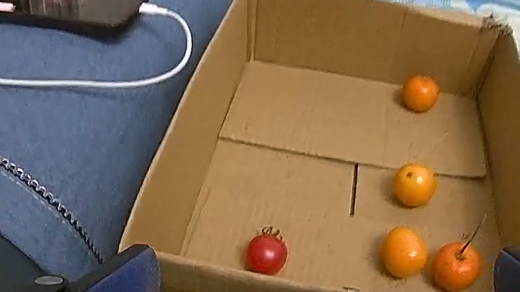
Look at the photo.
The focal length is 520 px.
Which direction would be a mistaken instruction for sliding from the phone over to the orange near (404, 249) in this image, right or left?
left
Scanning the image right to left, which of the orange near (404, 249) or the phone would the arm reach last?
the phone
